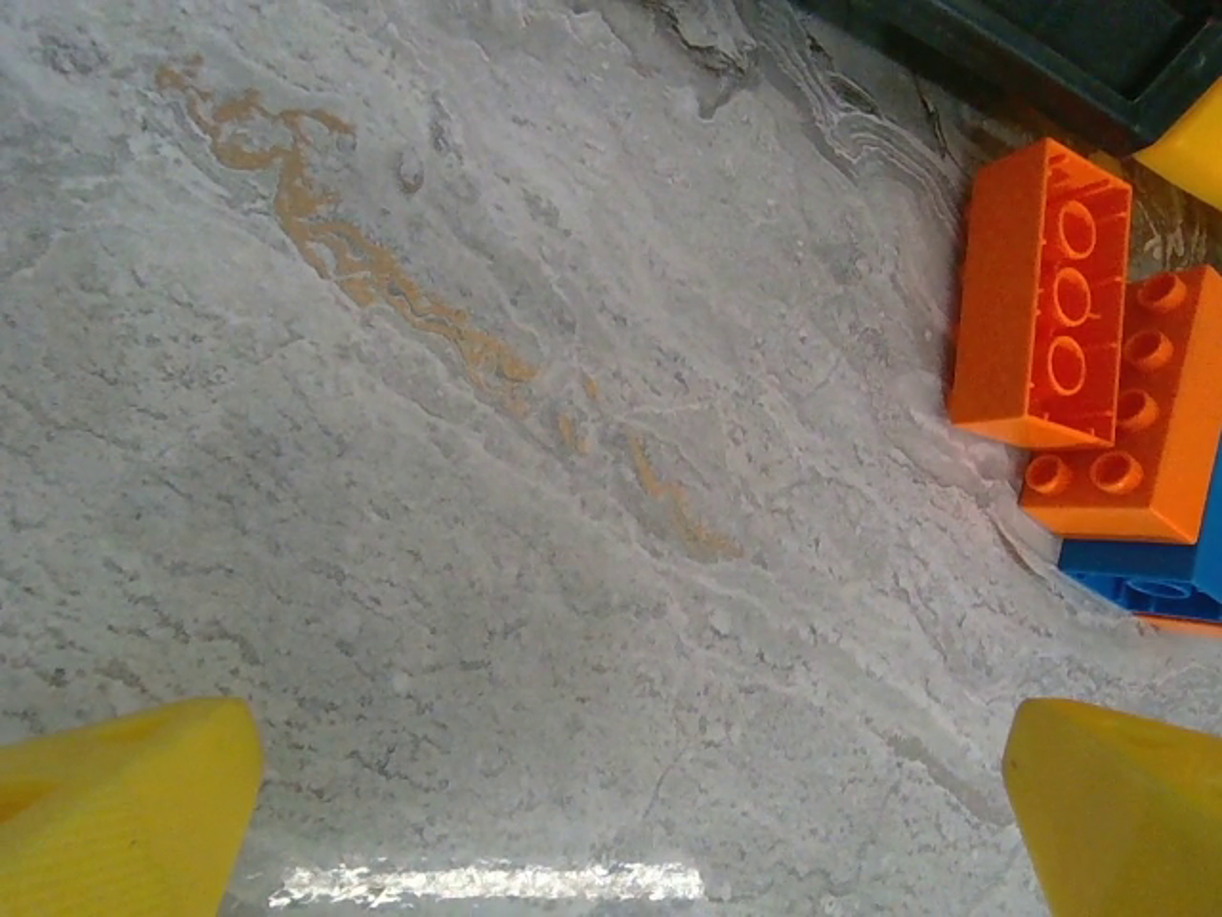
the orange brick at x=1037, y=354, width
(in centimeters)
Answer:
It's about 3.6cm across.
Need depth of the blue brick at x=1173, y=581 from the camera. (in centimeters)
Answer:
Around 17.1cm.
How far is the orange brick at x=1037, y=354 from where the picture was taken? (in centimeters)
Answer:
I'd estimate 16.5cm.
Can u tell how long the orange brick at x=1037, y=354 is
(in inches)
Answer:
It's about 2.6in long.
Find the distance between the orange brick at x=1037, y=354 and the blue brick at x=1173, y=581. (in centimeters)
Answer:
The distance is about 6.2cm.
